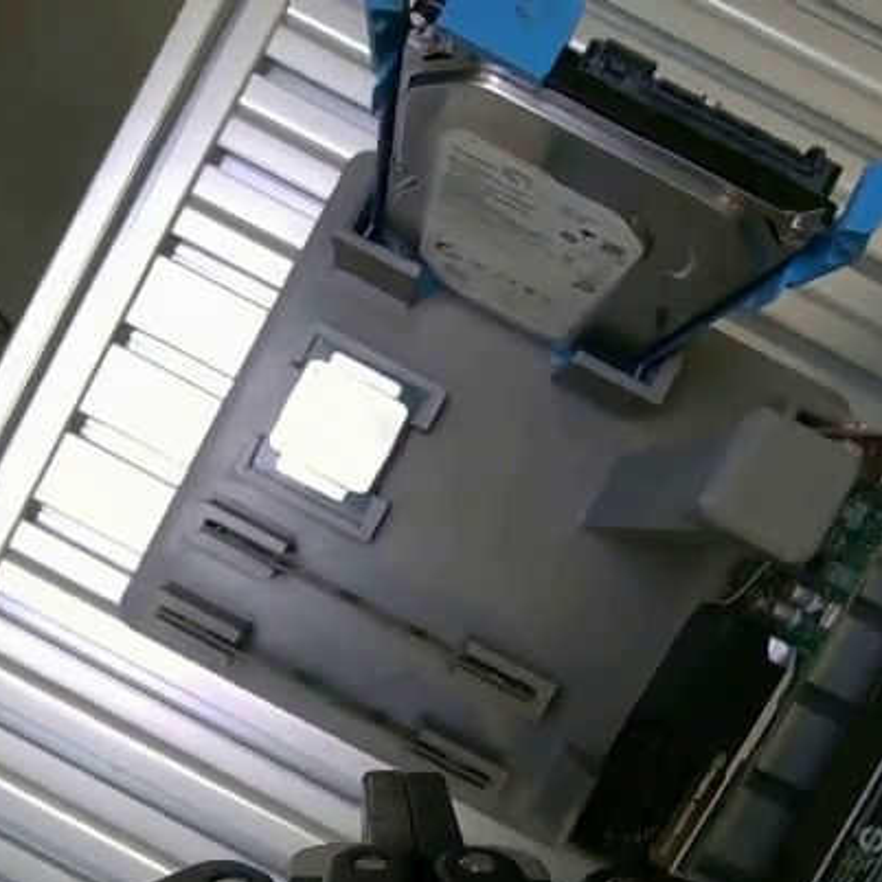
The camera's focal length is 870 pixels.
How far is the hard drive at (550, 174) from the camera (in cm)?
21.1
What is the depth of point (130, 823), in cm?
34.7
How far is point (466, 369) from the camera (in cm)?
33.2
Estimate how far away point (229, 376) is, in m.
0.342
